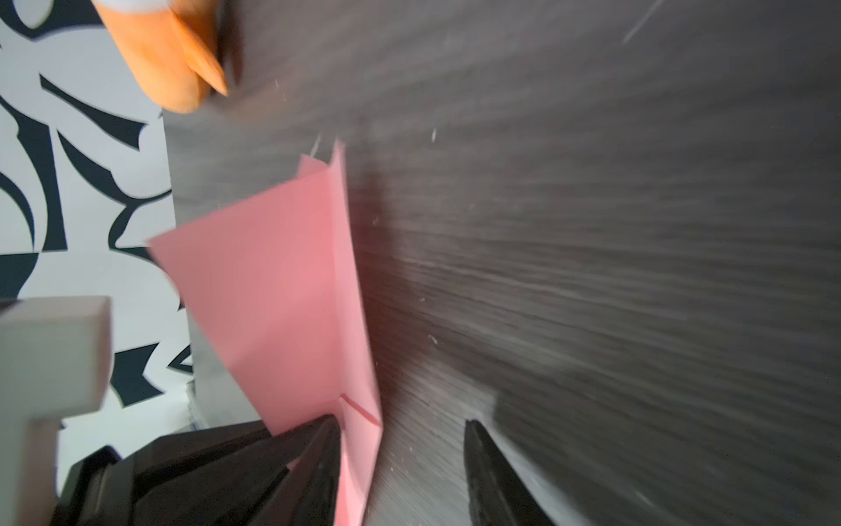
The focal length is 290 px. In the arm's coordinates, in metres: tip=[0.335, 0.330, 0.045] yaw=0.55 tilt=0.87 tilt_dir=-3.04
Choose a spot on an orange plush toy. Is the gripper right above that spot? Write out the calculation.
Orange plush toy: pixel (164, 33)
Spot straight below the gripper: (449, 401)
Error right in the image ≈ -0.192 m
Error up in the image ≈ 0.178 m
Image right, in the arm's axes = (cos(yaw), sin(yaw)) = (cos(0.55), sin(0.55)) = (0.853, 0.523)
Image up, in the arm's axes = (-sin(yaw), cos(yaw)) = (-0.523, 0.853)
Move = error right · image right + error up · image up = -0.192 · (0.853, 0.523) + 0.178 · (-0.523, 0.853) = (-0.257, 0.051) m
Target = tip + move = (0.335, 0.330) + (-0.257, 0.051) = (0.078, 0.381) m
Length of the move = √((-0.257)² + 0.051²) = 0.262 m
Lined up (within 0.02 m)? 0.262 ≥ 0.02, so no
